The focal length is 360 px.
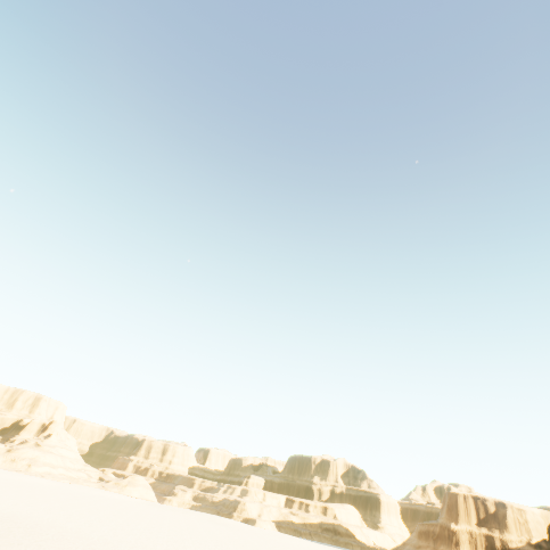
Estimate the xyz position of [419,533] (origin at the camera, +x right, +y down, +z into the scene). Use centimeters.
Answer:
(2885, 5219, 7307)

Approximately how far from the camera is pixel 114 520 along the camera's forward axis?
39.1 metres

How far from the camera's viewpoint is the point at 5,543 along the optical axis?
62.1 ft

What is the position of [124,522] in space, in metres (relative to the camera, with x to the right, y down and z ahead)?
(-17.25, 28.25, 40.21)

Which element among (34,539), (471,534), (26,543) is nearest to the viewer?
(26,543)

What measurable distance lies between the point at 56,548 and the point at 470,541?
3041 inches

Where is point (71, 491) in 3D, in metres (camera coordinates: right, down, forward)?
(-39.00, 41.34, 66.95)

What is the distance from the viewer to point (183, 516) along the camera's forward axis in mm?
70772

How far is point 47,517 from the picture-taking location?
30731mm

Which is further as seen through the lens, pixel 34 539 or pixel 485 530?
pixel 485 530

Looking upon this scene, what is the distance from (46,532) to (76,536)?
84.7 inches

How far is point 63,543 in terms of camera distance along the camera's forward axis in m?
22.2

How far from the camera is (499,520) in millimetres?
70326

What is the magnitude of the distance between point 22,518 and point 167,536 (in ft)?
49.2

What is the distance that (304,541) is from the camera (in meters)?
73.3

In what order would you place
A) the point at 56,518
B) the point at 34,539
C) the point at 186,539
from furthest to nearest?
the point at 186,539, the point at 56,518, the point at 34,539

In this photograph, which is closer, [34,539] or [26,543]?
[26,543]

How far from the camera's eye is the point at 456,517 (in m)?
72.3

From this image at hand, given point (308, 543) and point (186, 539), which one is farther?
point (308, 543)

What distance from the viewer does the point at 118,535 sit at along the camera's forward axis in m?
30.2

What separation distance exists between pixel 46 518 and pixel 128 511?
27720 mm

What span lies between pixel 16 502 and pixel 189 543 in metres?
17.9

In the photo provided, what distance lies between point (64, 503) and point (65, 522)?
1723 cm
